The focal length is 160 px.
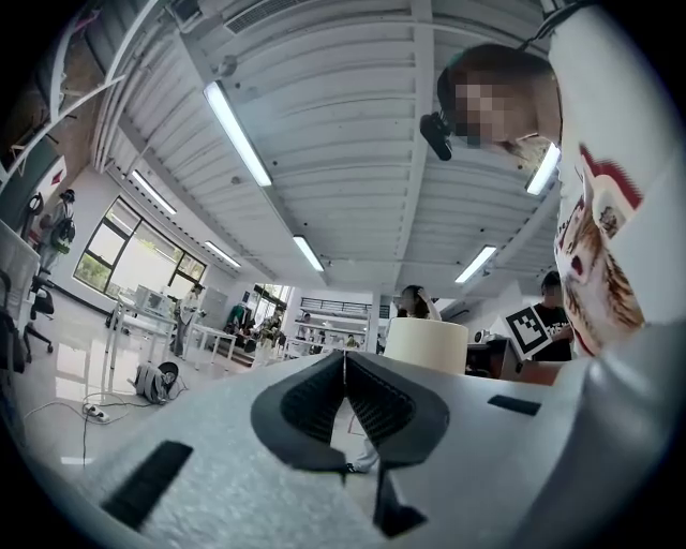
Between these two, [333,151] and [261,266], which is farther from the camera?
[261,266]

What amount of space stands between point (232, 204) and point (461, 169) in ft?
11.765

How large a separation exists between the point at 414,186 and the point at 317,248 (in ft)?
7.631

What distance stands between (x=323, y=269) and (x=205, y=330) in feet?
8.725

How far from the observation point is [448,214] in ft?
6.845

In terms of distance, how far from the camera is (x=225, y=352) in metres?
4.006

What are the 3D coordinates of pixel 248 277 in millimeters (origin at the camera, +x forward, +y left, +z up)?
(5263, 3353, -139)

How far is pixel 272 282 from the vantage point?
5.250 m

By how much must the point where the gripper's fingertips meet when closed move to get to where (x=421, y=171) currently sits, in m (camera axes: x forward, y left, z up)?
(1.349, -0.836, 1.148)

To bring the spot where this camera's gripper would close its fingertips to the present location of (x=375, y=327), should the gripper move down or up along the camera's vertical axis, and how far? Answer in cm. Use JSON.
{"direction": "down", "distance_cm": 138.8}

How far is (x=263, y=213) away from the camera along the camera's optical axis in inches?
105.68

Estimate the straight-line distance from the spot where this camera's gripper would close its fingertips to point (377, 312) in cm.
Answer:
439.6

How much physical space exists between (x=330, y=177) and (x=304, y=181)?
1.228 feet

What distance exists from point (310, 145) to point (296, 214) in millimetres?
1254

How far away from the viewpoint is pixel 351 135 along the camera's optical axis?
1410mm

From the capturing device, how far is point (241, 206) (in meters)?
2.548

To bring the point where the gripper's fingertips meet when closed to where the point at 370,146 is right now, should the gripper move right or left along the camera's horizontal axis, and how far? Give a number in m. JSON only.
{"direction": "right", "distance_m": 0.293}

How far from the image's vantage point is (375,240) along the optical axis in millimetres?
2976

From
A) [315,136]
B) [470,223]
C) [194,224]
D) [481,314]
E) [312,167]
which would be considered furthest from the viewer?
[481,314]

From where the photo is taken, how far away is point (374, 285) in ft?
15.163

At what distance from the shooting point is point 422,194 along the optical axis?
1902 millimetres

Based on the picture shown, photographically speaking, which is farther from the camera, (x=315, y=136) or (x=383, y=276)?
(x=383, y=276)

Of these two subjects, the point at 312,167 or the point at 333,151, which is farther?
the point at 312,167

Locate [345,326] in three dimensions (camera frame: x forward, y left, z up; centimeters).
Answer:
(418.8, -7.9, -142.3)

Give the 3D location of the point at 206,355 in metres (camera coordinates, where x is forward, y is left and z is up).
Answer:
(3.153, 3.502, -2.117)

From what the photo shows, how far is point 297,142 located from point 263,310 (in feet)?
18.835

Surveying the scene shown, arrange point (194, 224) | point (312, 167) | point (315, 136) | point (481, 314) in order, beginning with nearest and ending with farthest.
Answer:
point (315, 136)
point (312, 167)
point (194, 224)
point (481, 314)
